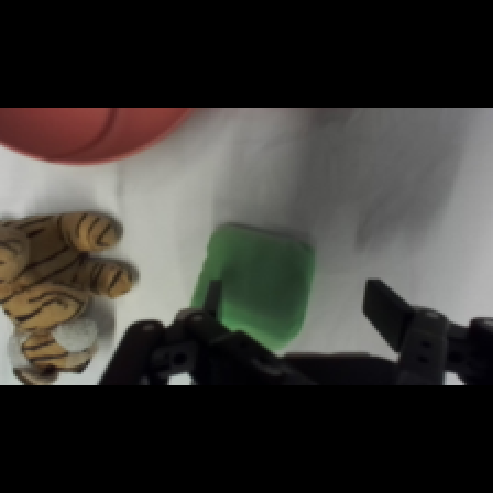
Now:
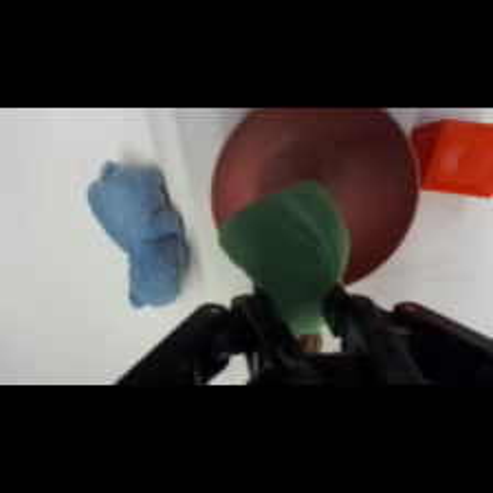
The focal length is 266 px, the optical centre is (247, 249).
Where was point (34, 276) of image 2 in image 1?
out of view
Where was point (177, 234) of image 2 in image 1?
out of view
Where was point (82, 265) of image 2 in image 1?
out of view
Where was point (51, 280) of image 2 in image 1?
out of view
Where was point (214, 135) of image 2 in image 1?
out of view
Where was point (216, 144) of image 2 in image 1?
out of view
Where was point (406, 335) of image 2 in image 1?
on the gripper
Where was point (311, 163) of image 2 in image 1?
out of view
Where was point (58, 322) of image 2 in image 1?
out of view
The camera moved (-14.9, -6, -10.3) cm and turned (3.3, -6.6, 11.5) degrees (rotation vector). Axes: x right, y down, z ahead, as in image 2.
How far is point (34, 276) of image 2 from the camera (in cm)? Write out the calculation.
Same point in image 1: out of view, so can't triangulate
Estimated depth ≈ 36.5 cm
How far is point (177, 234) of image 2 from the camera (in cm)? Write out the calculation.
Same point in image 1: out of view, so can't triangulate
Estimated depth ≈ 29.9 cm
